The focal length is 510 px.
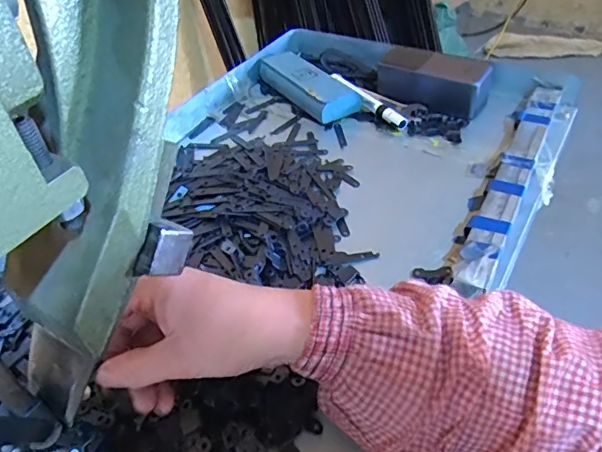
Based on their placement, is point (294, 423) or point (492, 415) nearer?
point (492, 415)

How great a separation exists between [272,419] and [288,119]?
0.398 metres

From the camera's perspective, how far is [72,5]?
18.2 cm

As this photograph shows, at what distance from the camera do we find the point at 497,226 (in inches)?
17.49

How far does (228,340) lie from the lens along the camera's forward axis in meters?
0.292

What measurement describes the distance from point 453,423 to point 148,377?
0.577ft

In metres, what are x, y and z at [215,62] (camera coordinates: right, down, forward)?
(-0.270, -0.517, 1.626)

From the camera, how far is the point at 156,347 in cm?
29.3

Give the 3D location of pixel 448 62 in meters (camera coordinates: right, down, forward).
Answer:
(0.177, -0.196, 0.616)

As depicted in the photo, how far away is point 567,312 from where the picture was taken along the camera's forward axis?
1.715m

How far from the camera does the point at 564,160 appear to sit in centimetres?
167.9

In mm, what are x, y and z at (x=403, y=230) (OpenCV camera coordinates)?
(96, 4, 480)

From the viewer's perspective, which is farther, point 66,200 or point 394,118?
point 394,118

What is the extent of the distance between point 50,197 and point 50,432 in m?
0.137

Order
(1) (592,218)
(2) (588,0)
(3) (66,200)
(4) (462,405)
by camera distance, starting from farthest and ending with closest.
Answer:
1. (2) (588,0)
2. (1) (592,218)
3. (4) (462,405)
4. (3) (66,200)

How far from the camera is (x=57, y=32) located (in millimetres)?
180

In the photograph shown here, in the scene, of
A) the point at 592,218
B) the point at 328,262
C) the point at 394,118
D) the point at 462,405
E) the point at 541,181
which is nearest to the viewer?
the point at 462,405

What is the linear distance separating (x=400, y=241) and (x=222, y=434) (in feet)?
0.753

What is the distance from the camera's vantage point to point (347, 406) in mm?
303

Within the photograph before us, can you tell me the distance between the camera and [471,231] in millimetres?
446

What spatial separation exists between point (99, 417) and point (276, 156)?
1.051ft

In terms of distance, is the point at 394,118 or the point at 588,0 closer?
the point at 394,118

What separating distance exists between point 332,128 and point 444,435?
1.314 feet
